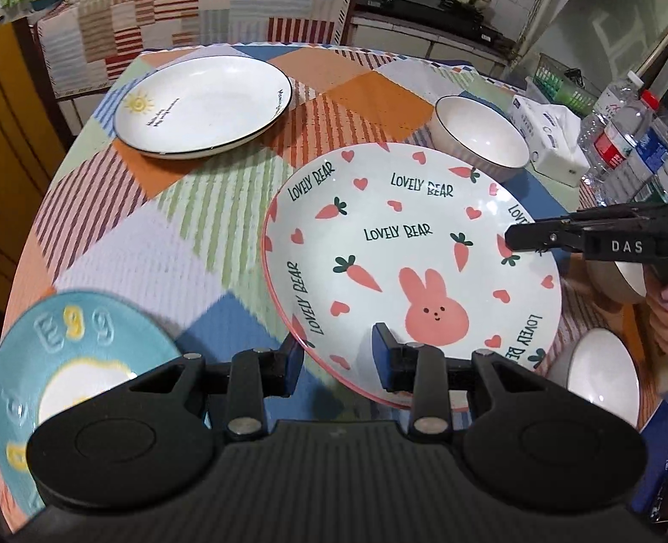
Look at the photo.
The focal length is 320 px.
Along the camera's depth axis, how much farther is the point at (x=165, y=154) than the point at (x=494, y=314) (mm)? Just the number.
=> 50
What is the Euclidean distance between the point at (x=406, y=84) and the point at (x=494, y=314) (mm)? Just the number.
=> 373
I'd like the distance from the camera to the point at (x=421, y=7). Give it in mm. Just the number.
=> 904
Can you tell me which is farther away, the point at (x=406, y=84) or the point at (x=156, y=240)?
=> point at (x=406, y=84)
Which is nearer to the camera, would you say: the point at (x=378, y=521) or the point at (x=302, y=284)?
=> point at (x=378, y=521)
need distance the point at (x=302, y=284) to the point at (x=378, y=521)
Give it in mm. Just the number.
=> 136
